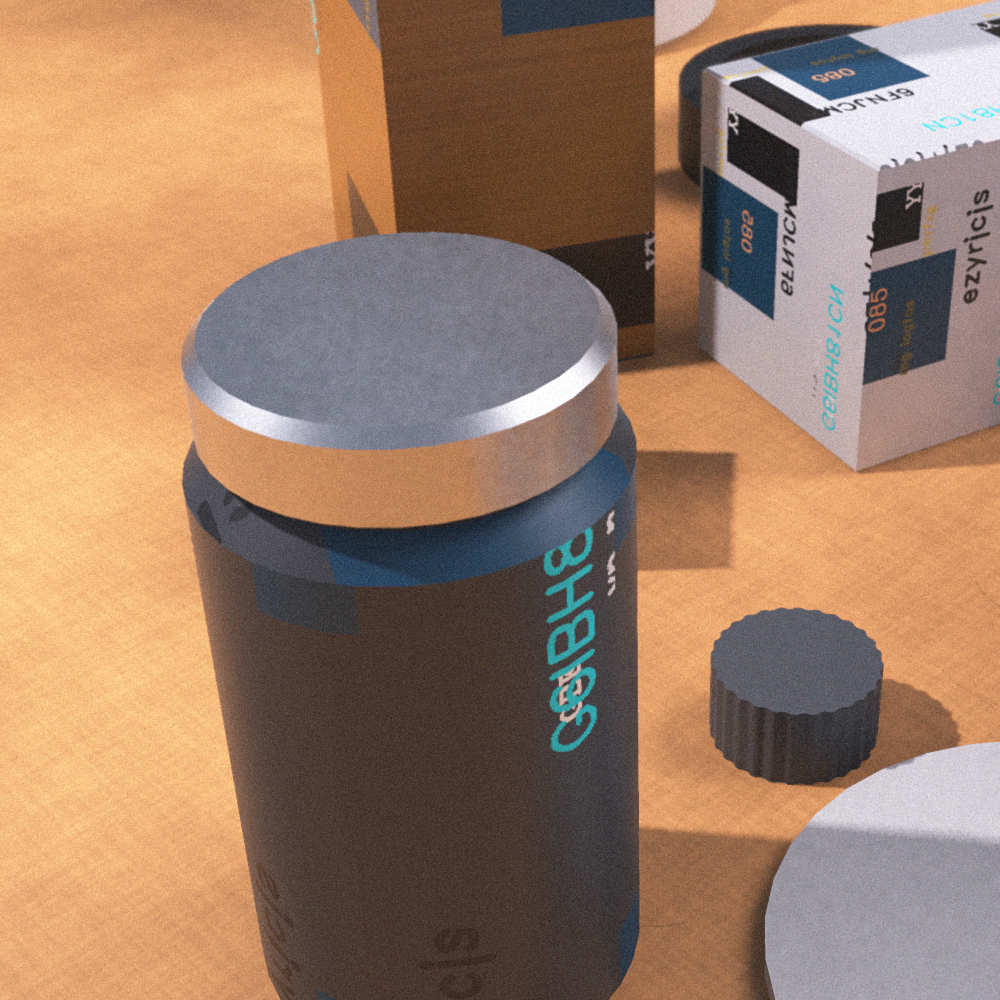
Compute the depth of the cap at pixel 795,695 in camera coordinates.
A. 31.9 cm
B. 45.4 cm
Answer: A
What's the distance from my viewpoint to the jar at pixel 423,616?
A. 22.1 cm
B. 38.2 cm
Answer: A
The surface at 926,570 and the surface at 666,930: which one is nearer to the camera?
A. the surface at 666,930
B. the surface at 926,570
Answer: A
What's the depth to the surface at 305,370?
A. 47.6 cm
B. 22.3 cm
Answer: B
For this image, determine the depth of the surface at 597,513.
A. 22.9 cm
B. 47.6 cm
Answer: A
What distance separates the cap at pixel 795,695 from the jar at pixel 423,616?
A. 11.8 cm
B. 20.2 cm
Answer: A
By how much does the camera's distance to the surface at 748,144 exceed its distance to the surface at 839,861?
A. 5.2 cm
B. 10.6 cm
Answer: B
